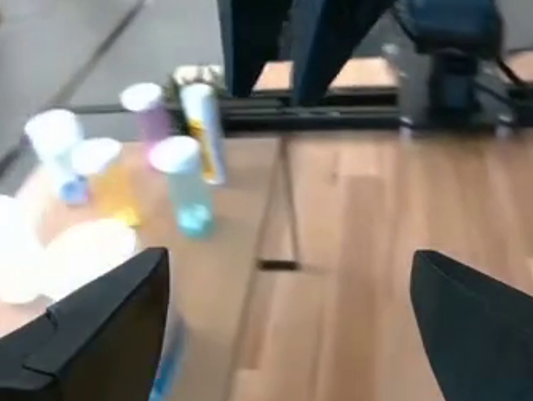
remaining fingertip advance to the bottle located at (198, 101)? 228 millimeters
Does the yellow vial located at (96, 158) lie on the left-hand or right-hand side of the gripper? left
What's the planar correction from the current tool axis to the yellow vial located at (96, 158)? left: 107 millimeters and down: 37 millimeters
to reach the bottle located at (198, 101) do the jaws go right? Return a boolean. false
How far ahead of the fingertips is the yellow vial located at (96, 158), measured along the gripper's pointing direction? 204 millimeters
